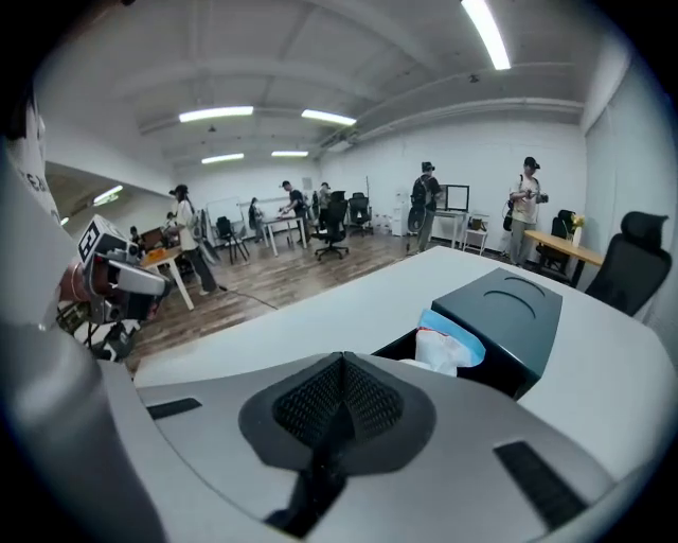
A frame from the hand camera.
Input: Give me the depth of the spot at pixel (x=465, y=297).
Output: 21 cm
Input: Range to the spot at pixel (x=220, y=179)?
Output: 431 cm
Input: Estimate how far the spot at pixel (x=469, y=146) lies from the spot at pixel (x=381, y=216) in the physical scene.
Output: 276 cm
